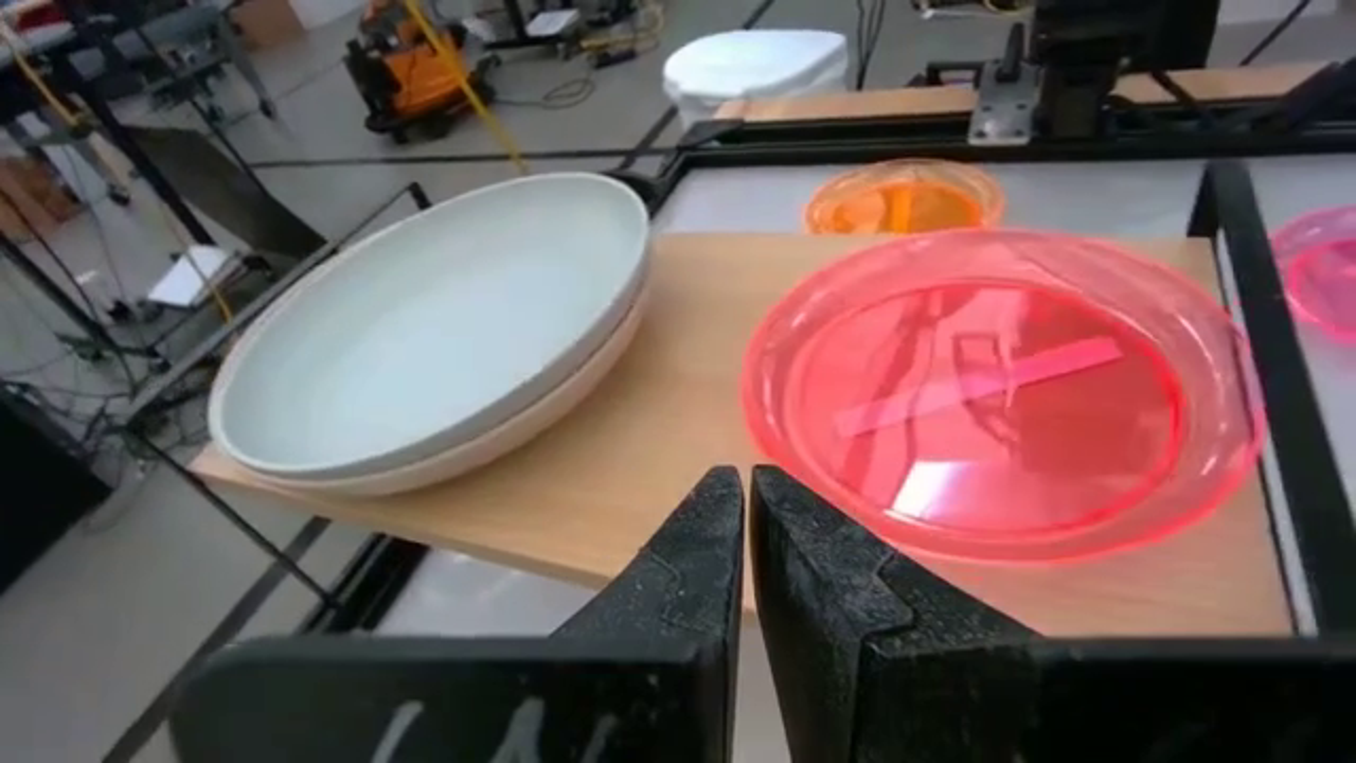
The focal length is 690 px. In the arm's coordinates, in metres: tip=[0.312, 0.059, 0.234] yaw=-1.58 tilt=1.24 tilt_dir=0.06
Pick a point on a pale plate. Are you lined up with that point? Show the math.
Pale plate: pixel (435, 318)
Going straight down, the gripper lands at: (803, 752)
Gap right in the image ≈ -0.159 m
Gap up in the image ≈ 0.221 m
Image right, in the arm's axes = (cos(yaw), sin(yaw)) = (cos(-1.58), sin(-1.58)) = (-0.009, -1.000)
Image up, in the arm's axes = (-sin(yaw), cos(yaw)) = (1.000, -0.009)
Move = gap right × image right + gap up × image up = -0.159 × (-0.009, -1.000) + 0.221 × (1.000, -0.009) = (0.222, 0.157) m
New position = tip + move = (0.312, 0.059) + (0.222, 0.157) = (0.534, 0.216) m
Length of the move = √(0.222² + 0.157²) = 0.272 m
Lined up (within 0.02 m)? 0.272 ≥ 0.02, so no
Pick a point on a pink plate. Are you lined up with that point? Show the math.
Pink plate: pixel (996, 393)
Going straight down, the gripper lands at: (803, 752)
Gap right in the image ≈ 0.081 m
Gap up in the image ≈ 0.110 m
Image right, in the arm's axes = (cos(yaw), sin(yaw)) = (cos(-1.58), sin(-1.58)) = (-0.009, -1.000)
Image up, in the arm's axes = (-sin(yaw), cos(yaw)) = (1.000, -0.009)
Move = gap right × image right + gap up × image up = 0.081 × (-0.009, -1.000) + 0.110 × (1.000, -0.009) = (0.109, -0.082) m
New position = tip + move = (0.312, 0.059) + (0.109, -0.082) = (0.421, -0.023) m
Length of the move = √(0.109² + (-0.082)²) = 0.136 m
Lined up (within 0.02 m)? 0.136 ≥ 0.02, so no
